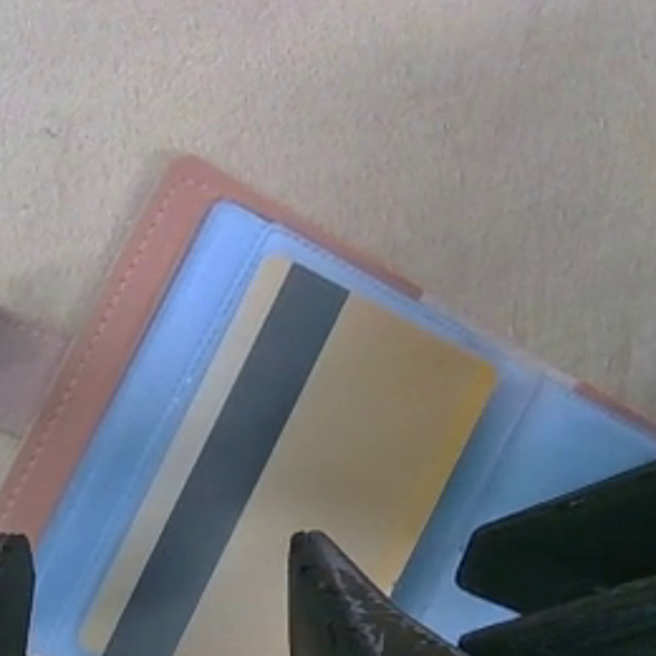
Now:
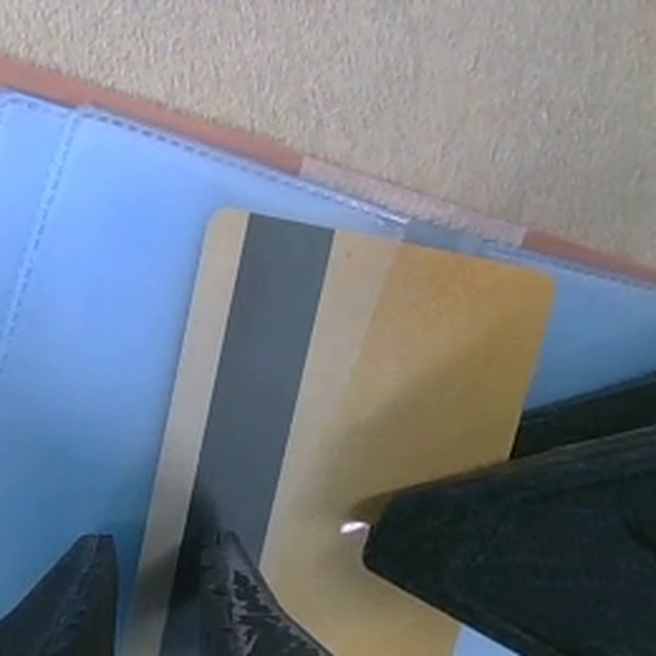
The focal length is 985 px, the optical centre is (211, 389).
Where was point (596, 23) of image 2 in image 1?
[598, 149]
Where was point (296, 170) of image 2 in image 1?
[372, 251]
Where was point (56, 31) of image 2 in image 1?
[202, 148]
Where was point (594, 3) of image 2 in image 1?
[595, 135]
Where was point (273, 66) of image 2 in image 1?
[356, 176]
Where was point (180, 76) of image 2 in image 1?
[288, 181]
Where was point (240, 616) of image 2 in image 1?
on the gripper
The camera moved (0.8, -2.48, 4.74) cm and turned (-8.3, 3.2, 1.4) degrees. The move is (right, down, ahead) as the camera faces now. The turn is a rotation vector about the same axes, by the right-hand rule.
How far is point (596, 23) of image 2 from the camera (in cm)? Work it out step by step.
Same point in image 1: (598, 149)
Lens distortion: small
Without the rotation = (598, 149) rotated by (8.3, -3.2, -1.4) degrees = (545, -11)
Parallax in x = 545 - 596 = -51 px
Pixels from centre = 545 - 211 = 334 px
Depth = (focal length * move right - pixels from centre * move ahead) / parallax = (985 * 0.8 - 334 * 4.74) / (-51) = (788 - 1583.16) / (-51) = -795.16 / (-51) = 15.6 cm
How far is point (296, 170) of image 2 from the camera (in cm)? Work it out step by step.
Same point in image 1: (372, 251)
Lens distortion: small
Without the rotation = (372, 251) rotated by (8.3, -3.2, -1.4) degrees = (315, 100)
Parallax in y = 100 - 170 = -70 px
Pixels from centre = 100 - 389 = -289 px
Depth = (focal length * move down - pixels from centre * move ahead) / parallax = (985 * (-2.48) - (-289) * 4.74) / (-70) = (-2442.8 - (-1369.86)) / (-70) = -1072.94 / (-70) = 15.3 cm
